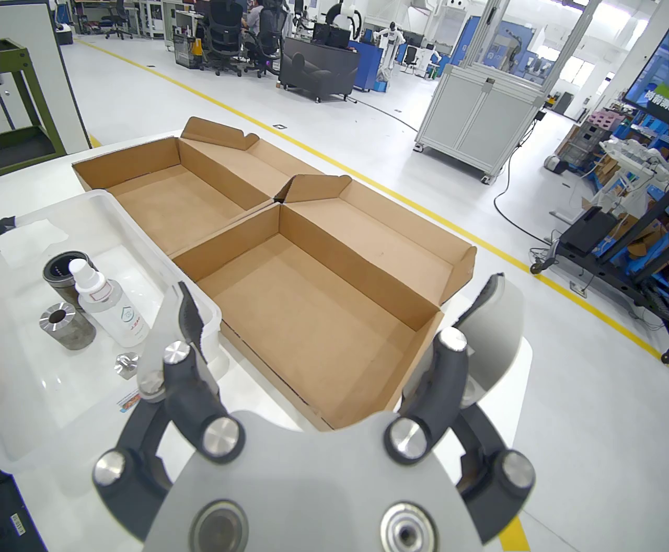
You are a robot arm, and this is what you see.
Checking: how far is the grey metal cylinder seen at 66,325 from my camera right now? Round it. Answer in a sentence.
Seen from the camera, the grey metal cylinder seen at 66,325 lies at a depth of 0.3 m.
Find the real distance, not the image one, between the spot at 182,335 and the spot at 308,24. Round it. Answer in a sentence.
A string stretched from the spot at 182,335 to the spot at 308,24 would measure 4.6 m.
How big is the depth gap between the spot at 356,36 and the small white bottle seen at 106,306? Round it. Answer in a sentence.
Compared with the small white bottle seen at 106,306, the spot at 356,36 is farther from the lens by 3.2 m.
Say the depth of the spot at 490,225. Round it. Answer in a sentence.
Relative to the camera, the spot at 490,225 sits at a depth of 1.9 m.
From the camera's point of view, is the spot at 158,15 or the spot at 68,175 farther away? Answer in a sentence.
When the spot at 68,175 and the spot at 158,15 are compared by camera distance, the farther is the spot at 158,15.
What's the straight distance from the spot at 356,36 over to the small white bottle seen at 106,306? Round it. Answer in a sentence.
Measured point to point, the spot at 356,36 and the small white bottle seen at 106,306 are 4.6 m apart.
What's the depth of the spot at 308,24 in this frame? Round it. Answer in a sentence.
The spot at 308,24 is at a depth of 3.3 m.
